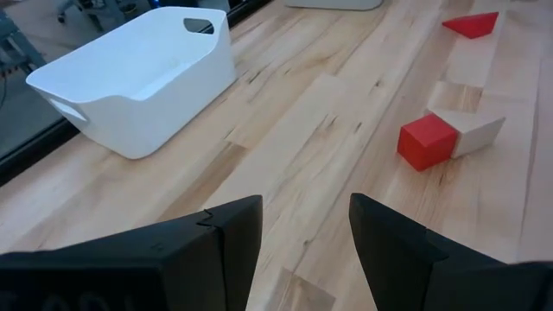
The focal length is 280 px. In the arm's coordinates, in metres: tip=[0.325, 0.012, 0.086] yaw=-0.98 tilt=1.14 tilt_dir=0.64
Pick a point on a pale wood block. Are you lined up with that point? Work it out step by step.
Pale wood block: at (477, 126)
Spot straight below the gripper: (313, 297)
Error right in the picture ≈ 0.139 m
Error up in the picture ≈ 0.107 m
Picture right, in the arm's axes = (cos(yaw), sin(yaw)) = (cos(-0.98), sin(-0.98)) = (0.557, -0.830)
Picture up, in the arm's axes = (-sin(yaw), cos(yaw)) = (0.830, 0.557)
Move = error right × picture right + error up × picture up = 0.139 × (0.557, -0.830) + 0.107 × (0.830, 0.557) = (0.166, -0.056) m
Target = tip + move = (0.325, 0.012) + (0.166, -0.056) = (0.491, -0.044) m
Length of the move = √(0.166² + (-0.056)²) = 0.175 m
Lined up (within 0.02 m)? 0.175 ≥ 0.02, so no
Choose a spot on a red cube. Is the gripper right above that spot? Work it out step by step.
Red cube: at (427, 142)
Spot straight below the gripper: (313, 297)
Error right in the picture ≈ 0.098 m
Error up in the picture ≈ 0.097 m
Picture right, in the arm's axes = (cos(yaw), sin(yaw)) = (cos(-0.98), sin(-0.98)) = (0.557, -0.830)
Picture up, in the arm's axes = (-sin(yaw), cos(yaw)) = (0.830, 0.557)
Move = error right × picture right + error up × picture up = 0.098 × (0.557, -0.830) + 0.097 × (0.830, 0.557) = (0.135, -0.027) m
Target = tip + move = (0.325, 0.012) + (0.135, -0.027) = (0.460, -0.015) m
Length of the move = √(0.135² + (-0.027)²) = 0.138 m
Lined up (within 0.02 m)? 0.138 ≥ 0.02, so no
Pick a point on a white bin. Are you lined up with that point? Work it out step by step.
White bin: at (130, 86)
Spot straight below the gripper: (313, 297)
Error right in the picture ≈ -0.228 m
Error up in the picture ≈ 0.281 m
Picture right, in the arm's axes = (cos(yaw), sin(yaw)) = (cos(-0.98), sin(-0.98)) = (0.557, -0.830)
Picture up, in the arm's axes = (-sin(yaw), cos(yaw)) = (0.830, 0.557)
Move = error right × picture right + error up × picture up = -0.228 × (0.557, -0.830) + 0.281 × (0.830, 0.557) = (0.106, 0.346) m
Target = tip + move = (0.325, 0.012) + (0.106, 0.346) = (0.431, 0.358) m
Length of the move = √(0.106² + 0.346²) = 0.362 m
Lined up (within 0.02 m)? 0.362 ≥ 0.02, so no
